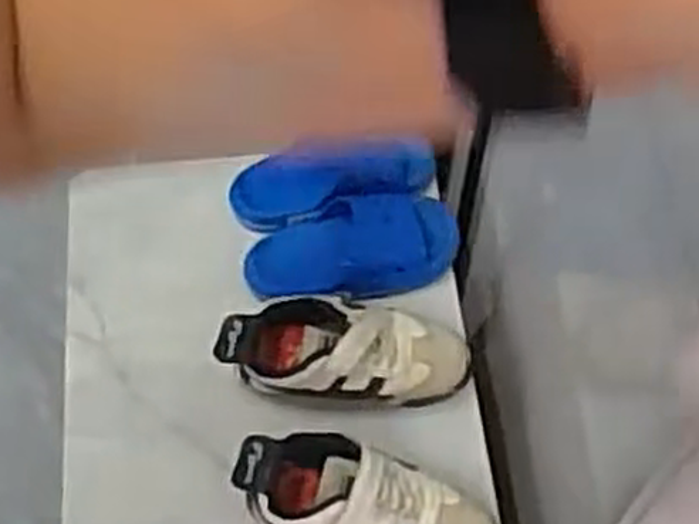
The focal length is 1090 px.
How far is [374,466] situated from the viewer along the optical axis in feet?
2.51

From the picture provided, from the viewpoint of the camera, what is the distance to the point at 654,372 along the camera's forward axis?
32.71 inches

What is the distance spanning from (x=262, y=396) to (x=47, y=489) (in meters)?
0.53

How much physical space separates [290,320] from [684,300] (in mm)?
290

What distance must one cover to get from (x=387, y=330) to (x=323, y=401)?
7.6 cm

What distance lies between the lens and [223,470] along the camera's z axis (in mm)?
837

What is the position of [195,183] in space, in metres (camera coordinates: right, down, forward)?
(-0.130, -0.066, 0.912)

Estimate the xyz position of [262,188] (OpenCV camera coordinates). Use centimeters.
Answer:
(-7.4, -6.2, 91.1)

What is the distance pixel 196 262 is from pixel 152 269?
0.04 metres

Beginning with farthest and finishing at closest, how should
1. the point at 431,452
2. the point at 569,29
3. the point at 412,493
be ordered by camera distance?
the point at 431,452, the point at 412,493, the point at 569,29

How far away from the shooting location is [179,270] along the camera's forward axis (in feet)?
2.92

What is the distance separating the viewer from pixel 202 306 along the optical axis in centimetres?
88.2

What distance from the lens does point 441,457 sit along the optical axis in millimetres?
844

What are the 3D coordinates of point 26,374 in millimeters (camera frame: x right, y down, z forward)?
(-393, 136, 1311)

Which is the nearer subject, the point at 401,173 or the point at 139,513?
the point at 139,513

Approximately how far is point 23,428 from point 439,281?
64.1 centimetres

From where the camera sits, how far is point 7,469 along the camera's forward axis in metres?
1.27

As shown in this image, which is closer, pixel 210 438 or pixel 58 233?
pixel 210 438

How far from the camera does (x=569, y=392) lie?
0.87 metres

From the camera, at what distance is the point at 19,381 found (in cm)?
130.7

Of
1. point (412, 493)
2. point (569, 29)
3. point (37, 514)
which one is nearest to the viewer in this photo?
point (569, 29)

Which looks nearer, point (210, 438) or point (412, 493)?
point (412, 493)

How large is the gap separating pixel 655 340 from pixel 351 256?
24.8cm
